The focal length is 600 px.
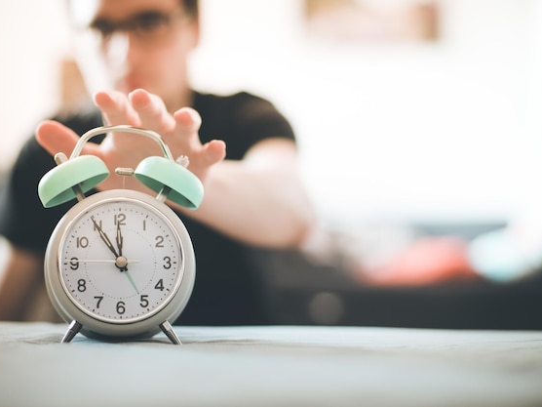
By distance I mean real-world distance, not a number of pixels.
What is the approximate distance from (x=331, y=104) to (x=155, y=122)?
2.17m

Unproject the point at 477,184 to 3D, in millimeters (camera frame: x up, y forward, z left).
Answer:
(88, 2837, -979)

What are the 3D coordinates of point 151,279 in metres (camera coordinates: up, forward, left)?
(-0.08, 0.62, 0.12)

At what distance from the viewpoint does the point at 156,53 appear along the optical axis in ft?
5.04

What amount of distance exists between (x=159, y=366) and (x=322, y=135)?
2411 millimetres

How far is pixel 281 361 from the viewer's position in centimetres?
48

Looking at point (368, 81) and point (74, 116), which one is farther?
point (368, 81)

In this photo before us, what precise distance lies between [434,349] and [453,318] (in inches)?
72.9

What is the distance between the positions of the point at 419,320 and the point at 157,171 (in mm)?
1911

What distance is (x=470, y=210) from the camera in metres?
2.82

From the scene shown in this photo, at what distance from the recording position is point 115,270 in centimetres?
62

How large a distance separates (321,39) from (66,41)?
1.17 m

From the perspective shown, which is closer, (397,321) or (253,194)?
(253,194)

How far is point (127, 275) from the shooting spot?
2.03 ft

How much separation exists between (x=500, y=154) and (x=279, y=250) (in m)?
1.22

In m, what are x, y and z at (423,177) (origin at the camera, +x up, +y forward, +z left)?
(0.12, 2.83, -0.72)

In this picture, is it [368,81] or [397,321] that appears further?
[368,81]

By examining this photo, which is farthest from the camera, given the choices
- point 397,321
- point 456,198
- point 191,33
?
point 456,198

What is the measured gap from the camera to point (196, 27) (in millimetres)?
1746

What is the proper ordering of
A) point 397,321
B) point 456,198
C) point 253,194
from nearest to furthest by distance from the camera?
1. point 253,194
2. point 397,321
3. point 456,198

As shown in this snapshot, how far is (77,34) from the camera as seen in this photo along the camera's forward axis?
1.63 meters

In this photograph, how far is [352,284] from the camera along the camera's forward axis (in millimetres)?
2487

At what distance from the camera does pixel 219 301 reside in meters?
1.46
